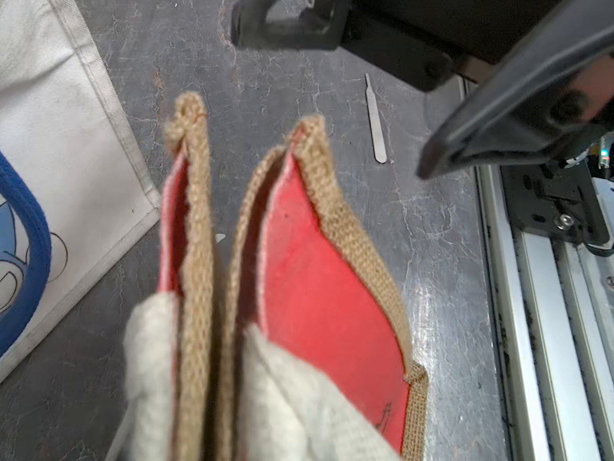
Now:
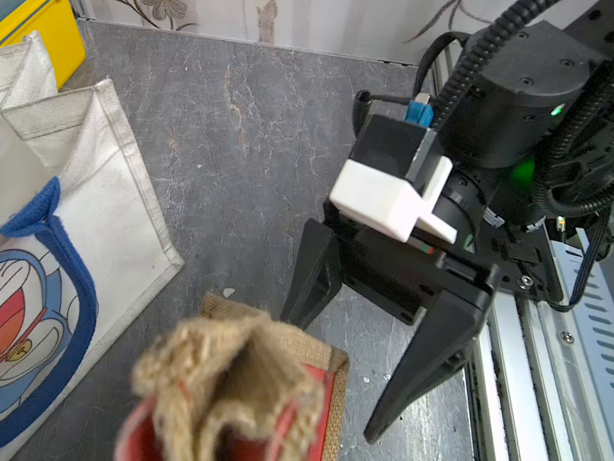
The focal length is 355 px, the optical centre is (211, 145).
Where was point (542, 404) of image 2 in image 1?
[584, 357]
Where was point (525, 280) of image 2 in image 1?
[564, 219]
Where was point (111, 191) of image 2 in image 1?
[69, 110]
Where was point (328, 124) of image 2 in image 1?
[335, 58]
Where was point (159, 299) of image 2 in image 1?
[139, 246]
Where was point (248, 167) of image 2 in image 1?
[242, 106]
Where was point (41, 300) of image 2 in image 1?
out of view
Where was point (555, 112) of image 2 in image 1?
moved
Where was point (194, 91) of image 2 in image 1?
[184, 27]
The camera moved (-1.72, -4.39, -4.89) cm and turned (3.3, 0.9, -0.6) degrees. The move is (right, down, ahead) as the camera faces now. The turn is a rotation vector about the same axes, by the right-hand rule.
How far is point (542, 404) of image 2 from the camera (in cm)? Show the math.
Same point in image 1: (584, 357)
Lens distortion: small, but non-square pixels can throw off triangulation
Depth by eye: about 29.6 cm
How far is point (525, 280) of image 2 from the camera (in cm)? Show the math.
Same point in image 1: (564, 219)
Lens distortion: small, but non-square pixels can throw off triangulation
Depth by eye: about 33.9 cm
